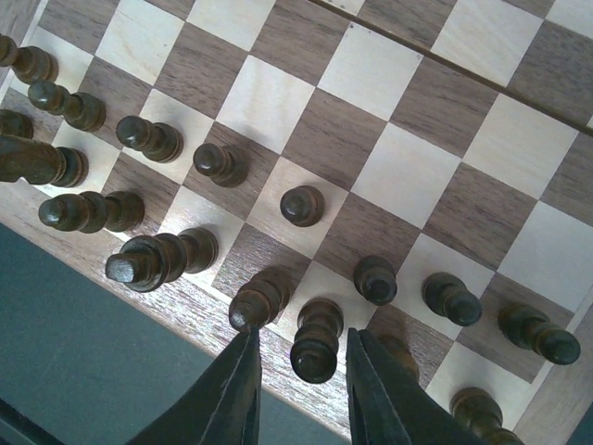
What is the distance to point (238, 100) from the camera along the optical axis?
5.68 inches

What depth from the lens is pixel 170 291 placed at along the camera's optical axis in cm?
15.0

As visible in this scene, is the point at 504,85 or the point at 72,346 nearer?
the point at 504,85

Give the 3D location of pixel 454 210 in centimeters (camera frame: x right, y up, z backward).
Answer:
(6.0, 0.5, -13.4)

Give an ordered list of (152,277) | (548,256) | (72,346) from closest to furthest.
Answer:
(152,277) → (548,256) → (72,346)

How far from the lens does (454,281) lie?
12.6 centimetres

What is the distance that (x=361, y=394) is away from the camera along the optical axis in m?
0.07

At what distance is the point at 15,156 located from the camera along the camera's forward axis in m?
0.12

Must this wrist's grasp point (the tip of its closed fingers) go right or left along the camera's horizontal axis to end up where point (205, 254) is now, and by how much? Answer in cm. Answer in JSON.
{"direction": "left", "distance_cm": 3.5}

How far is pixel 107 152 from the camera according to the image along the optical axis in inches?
6.01

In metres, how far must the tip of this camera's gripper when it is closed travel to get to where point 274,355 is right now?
0.05

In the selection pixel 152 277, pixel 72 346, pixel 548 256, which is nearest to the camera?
pixel 152 277

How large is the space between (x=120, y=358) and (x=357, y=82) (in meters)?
0.17

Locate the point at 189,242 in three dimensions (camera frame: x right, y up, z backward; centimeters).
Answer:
(-3.6, -0.7, -12.7)

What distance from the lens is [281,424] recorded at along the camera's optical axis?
16.8 cm

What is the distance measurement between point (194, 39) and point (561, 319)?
17.6 centimetres

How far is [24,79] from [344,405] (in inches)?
7.31

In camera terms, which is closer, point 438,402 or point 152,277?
point 152,277

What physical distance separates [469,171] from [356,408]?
0.09 meters

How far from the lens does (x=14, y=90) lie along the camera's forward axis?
158mm

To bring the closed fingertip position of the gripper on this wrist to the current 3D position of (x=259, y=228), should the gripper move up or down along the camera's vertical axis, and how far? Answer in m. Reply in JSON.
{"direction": "up", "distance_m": 0.031}

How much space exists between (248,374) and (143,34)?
0.14m

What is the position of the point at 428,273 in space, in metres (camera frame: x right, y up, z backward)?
(0.051, -0.019, -0.136)

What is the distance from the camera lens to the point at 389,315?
0.14 meters

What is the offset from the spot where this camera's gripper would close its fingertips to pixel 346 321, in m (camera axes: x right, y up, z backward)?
(0.018, -0.004, -0.045)

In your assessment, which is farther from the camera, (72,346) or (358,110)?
(72,346)

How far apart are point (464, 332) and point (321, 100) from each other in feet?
0.34
